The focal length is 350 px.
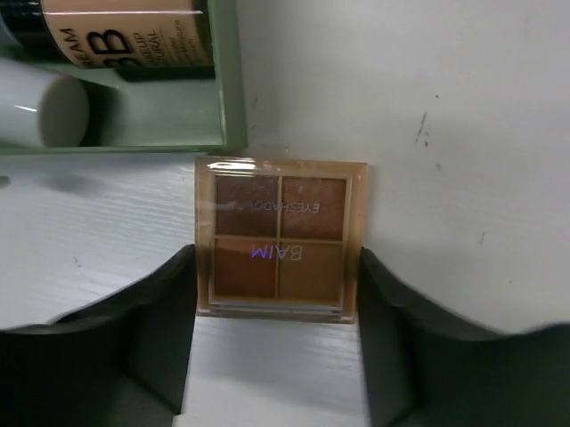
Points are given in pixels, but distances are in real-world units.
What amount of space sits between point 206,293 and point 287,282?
0.03m

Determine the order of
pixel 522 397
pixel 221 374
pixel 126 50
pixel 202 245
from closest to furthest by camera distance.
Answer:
pixel 522 397 < pixel 126 50 < pixel 202 245 < pixel 221 374

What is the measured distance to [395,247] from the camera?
0.15m

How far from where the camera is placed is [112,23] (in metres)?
0.11

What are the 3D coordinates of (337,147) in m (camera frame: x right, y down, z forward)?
(0.018, -0.027, 0.146)

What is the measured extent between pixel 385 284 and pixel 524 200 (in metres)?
0.09

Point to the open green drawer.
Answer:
[229,80]

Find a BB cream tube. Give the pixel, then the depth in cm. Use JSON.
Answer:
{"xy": [134, 36], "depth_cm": 11.0}

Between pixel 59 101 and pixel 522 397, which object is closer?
pixel 522 397

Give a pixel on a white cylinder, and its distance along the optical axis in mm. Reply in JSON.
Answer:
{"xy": [44, 107], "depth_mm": 115}

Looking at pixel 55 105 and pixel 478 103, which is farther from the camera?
pixel 478 103

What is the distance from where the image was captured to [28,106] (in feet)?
0.37

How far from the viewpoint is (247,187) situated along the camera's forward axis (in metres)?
0.13

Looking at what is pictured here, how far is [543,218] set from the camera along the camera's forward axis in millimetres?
151

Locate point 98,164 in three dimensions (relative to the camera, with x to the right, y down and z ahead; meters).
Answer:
(-0.082, -0.020, 0.146)

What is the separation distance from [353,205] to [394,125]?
40 mm

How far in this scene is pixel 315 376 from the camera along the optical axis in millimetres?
160

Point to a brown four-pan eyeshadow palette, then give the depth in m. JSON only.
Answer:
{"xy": [280, 237], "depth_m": 0.134}

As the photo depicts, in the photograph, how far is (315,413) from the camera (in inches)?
6.43

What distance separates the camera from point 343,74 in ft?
0.47

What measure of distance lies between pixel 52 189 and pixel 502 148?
0.19m
